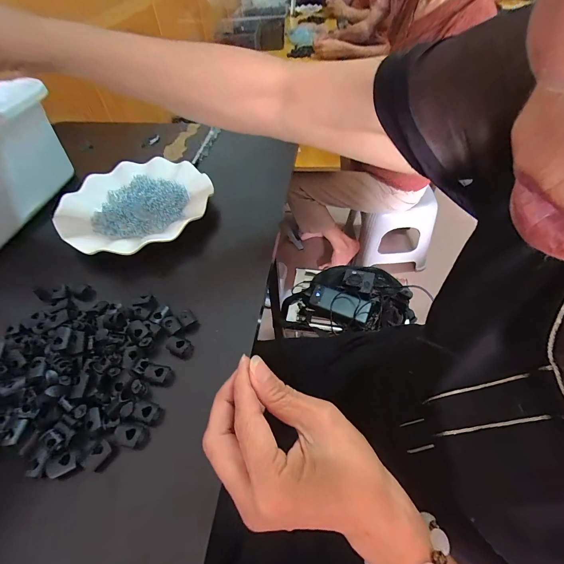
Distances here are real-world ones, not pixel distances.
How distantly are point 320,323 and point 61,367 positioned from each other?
60.1 cm

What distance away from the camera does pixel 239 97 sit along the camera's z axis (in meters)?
0.297

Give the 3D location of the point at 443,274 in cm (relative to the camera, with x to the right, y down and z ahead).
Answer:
(64.1, -3.1, 121.7)

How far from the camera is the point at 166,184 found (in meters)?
0.421

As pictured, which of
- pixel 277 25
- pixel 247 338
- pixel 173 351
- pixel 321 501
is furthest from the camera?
pixel 277 25

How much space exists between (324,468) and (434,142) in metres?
0.239

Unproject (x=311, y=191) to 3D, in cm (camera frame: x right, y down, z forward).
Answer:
(9.4, -28.8, 97.2)

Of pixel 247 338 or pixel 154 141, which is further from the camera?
pixel 247 338

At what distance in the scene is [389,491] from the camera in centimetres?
18.6

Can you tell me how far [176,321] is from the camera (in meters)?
0.290

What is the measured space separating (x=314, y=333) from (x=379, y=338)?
0.287 meters

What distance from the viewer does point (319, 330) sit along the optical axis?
775 mm

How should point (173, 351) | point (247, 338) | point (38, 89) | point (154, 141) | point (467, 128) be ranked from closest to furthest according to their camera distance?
point (467, 128)
point (173, 351)
point (38, 89)
point (154, 141)
point (247, 338)

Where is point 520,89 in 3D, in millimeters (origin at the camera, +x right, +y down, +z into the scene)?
(158, -128, 203)

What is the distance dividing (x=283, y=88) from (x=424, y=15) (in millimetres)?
685

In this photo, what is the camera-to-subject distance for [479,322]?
20.1 centimetres

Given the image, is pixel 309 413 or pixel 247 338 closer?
pixel 309 413

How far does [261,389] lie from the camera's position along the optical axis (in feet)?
0.647

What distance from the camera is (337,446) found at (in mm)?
180

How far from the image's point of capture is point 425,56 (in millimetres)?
213

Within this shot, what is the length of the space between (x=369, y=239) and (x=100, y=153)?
34.68 inches

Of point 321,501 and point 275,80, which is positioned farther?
point 275,80

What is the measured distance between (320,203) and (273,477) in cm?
94.7
